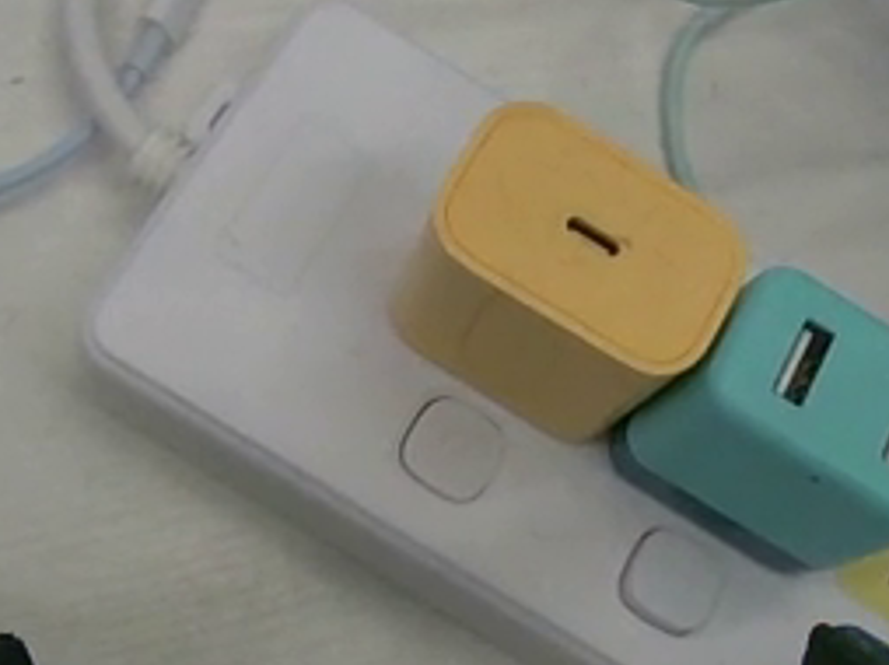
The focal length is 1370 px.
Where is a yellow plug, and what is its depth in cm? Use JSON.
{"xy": [568, 278], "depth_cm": 18.4}
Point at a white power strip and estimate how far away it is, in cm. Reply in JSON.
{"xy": [243, 330], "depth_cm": 21.4}
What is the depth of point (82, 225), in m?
0.242
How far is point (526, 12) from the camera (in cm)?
27.3
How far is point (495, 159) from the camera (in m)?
0.185
